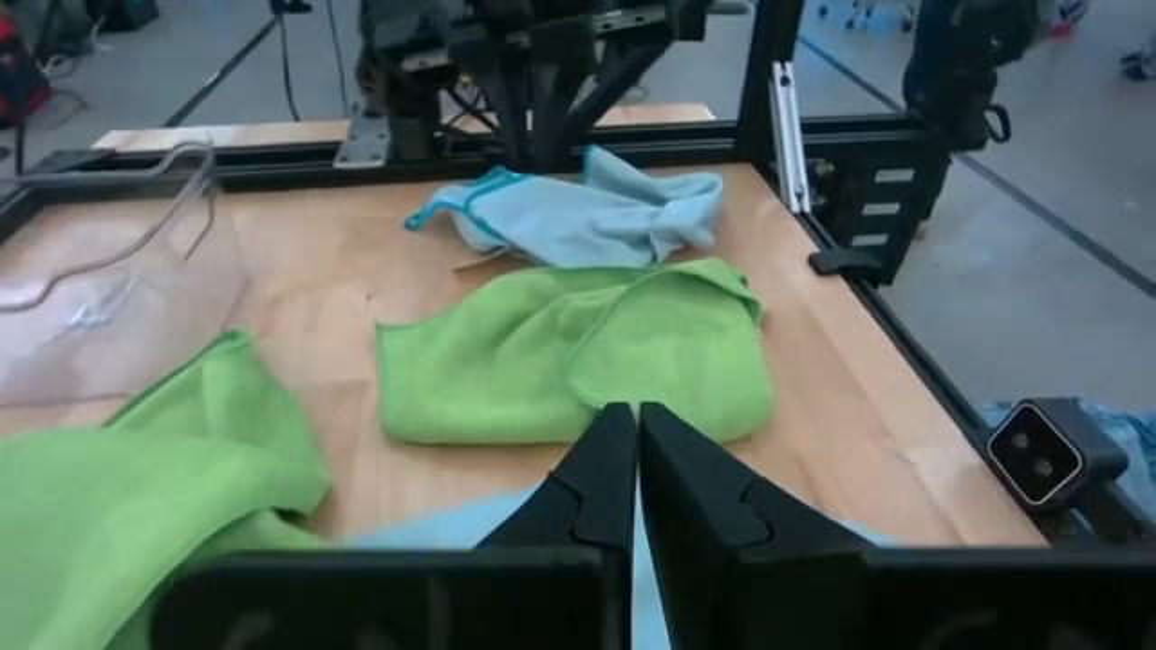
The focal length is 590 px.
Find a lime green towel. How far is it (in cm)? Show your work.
Position in the image: (551, 343)
Endpoints: (378, 355), (759, 348)
Span in the image = √((759 - 378)² + (355 - 348)²) = 381 px
Actual span ≈ 25.4 cm
Distance from the camera = focal length · actual span / span in the image = 590 · 25.4 / 381 = 39.3 cm
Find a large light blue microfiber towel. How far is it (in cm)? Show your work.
Position in the image: (616, 219)
Endpoints: (423, 206), (719, 206)
Span in the image = 719 - 423 = 296 px
Actual span ≈ 26.2 cm
Distance from the camera = focal length · actual span / span in the image = 590 · 26.2 / 296 = 52.2 cm
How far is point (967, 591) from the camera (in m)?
0.036
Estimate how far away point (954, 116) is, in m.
0.655
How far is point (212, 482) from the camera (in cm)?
26.6
